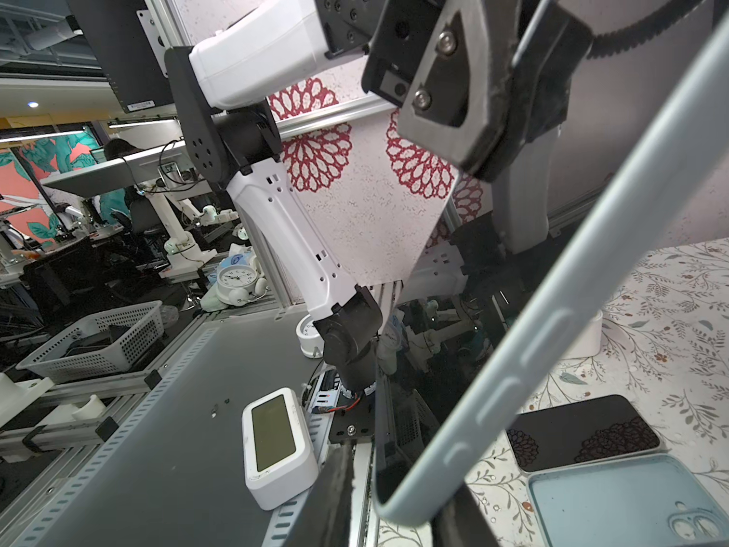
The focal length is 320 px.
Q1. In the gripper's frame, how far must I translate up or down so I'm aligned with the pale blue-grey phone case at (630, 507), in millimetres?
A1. down by 222

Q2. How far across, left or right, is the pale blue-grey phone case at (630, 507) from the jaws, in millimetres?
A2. right by 223

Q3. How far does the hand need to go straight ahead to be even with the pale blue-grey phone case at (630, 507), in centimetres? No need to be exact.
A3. 12

